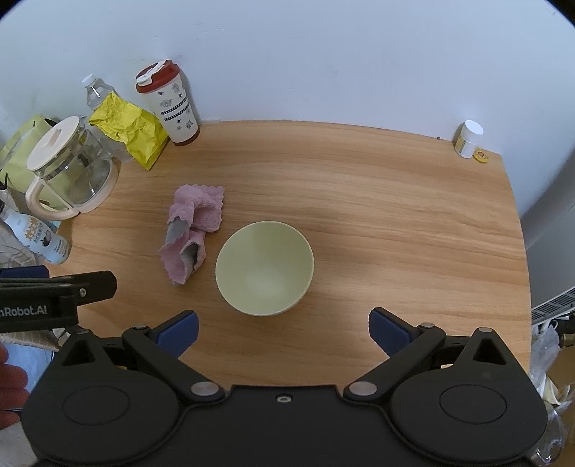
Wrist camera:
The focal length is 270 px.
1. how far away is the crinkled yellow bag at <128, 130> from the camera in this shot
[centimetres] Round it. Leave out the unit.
42
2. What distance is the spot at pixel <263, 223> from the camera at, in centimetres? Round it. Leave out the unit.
32
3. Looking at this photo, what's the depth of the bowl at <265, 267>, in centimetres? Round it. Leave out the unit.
33
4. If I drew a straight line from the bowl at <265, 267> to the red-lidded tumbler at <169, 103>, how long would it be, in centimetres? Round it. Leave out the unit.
35
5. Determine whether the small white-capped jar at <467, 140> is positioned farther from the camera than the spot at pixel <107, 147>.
No.
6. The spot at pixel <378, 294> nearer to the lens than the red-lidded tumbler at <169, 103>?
Yes.
